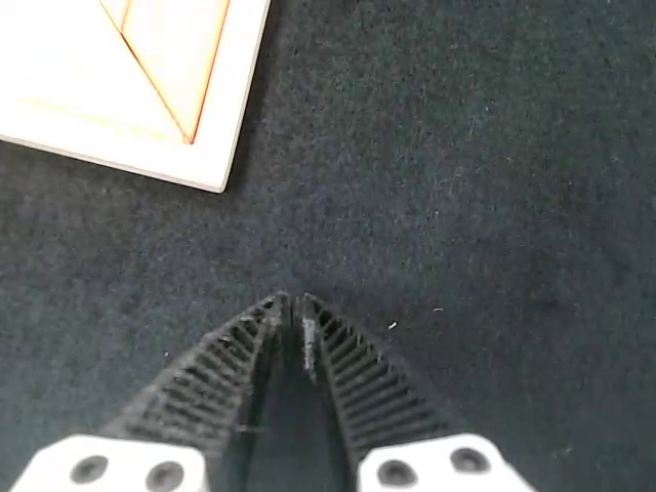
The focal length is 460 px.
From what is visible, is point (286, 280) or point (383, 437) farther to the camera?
point (286, 280)

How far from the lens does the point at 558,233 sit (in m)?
0.15

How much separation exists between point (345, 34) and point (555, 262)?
0.324 ft

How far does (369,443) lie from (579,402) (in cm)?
10.1

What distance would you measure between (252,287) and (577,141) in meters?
0.12

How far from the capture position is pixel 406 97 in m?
0.15

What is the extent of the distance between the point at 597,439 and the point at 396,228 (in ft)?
0.31

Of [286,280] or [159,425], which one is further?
[286,280]

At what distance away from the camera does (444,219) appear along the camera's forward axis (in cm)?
14.7

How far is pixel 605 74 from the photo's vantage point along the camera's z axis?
0.16 meters

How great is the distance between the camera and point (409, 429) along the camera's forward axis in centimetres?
8.5

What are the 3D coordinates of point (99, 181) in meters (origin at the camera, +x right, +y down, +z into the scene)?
(-0.064, -0.017, 0.135)

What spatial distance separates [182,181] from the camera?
0.447ft

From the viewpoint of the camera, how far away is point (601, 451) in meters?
0.15

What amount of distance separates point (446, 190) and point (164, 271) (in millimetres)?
90

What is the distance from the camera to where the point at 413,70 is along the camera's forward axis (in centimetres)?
14.8

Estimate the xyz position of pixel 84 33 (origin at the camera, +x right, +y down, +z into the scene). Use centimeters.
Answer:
(-6.8, -5.9, 13.4)

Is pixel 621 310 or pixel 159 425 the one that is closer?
pixel 159 425

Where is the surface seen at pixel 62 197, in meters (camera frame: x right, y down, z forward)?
(-0.074, -0.012, 0.134)

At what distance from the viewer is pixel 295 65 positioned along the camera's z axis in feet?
0.47
